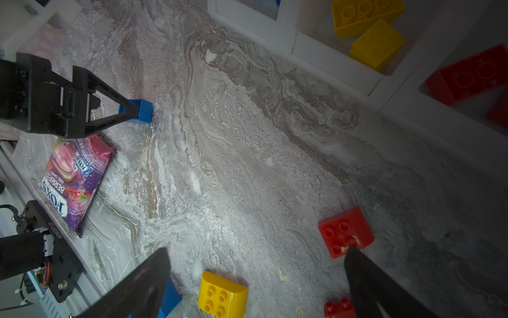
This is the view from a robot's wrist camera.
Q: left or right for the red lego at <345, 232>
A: right
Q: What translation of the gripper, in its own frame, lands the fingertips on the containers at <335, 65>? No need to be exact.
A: right 8 cm, up 8 cm, forward 13 cm
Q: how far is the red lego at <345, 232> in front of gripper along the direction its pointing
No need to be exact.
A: 6 cm
